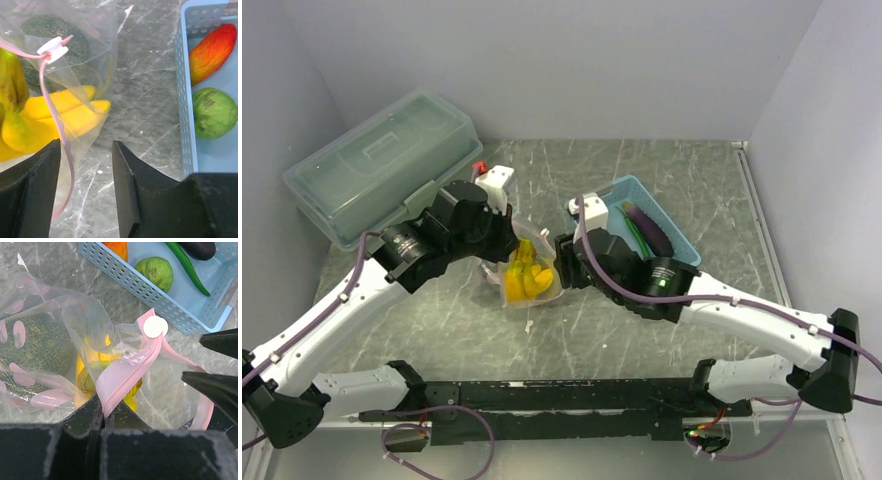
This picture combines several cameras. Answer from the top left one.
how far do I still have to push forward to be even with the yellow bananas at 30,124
2 inches
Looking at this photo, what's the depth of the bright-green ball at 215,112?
11 inches
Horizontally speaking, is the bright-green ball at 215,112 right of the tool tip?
Yes
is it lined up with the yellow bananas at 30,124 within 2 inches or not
No
